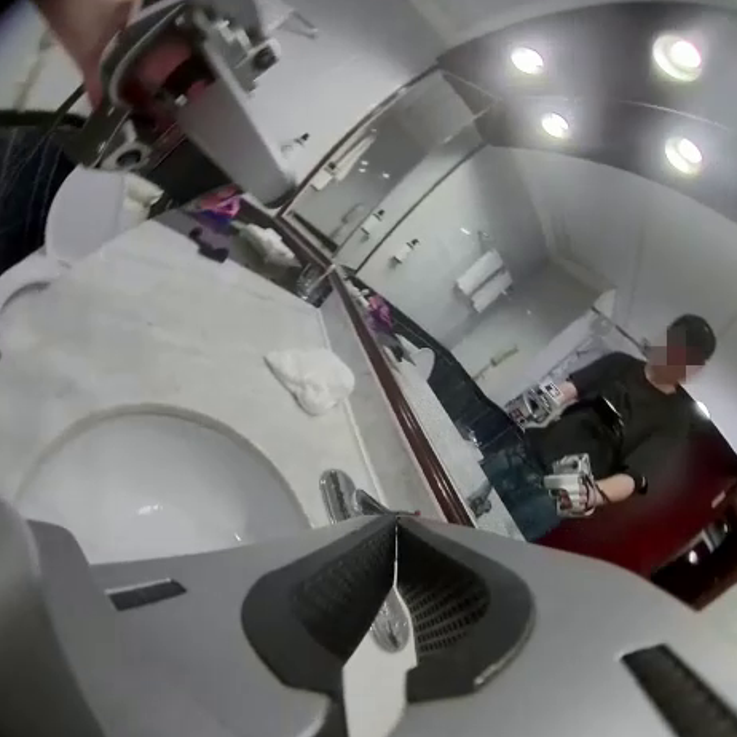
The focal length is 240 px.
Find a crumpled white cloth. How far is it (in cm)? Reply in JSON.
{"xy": [308, 378], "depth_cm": 43.6}
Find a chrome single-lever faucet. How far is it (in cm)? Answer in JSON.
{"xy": [338, 495], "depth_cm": 33.9}
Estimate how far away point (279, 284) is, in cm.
70.7
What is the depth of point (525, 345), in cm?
164.8
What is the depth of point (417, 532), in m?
0.092
